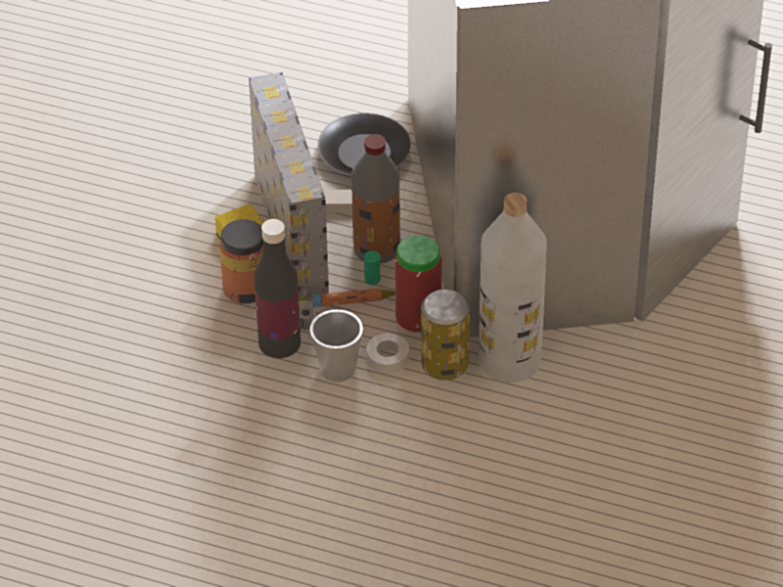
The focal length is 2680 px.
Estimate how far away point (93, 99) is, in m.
4.149
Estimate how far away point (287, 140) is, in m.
3.790
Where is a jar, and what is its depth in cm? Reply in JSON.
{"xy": [240, 258], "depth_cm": 377.1}
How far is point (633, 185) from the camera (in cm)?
361.6
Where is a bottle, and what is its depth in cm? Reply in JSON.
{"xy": [277, 295], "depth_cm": 367.7}
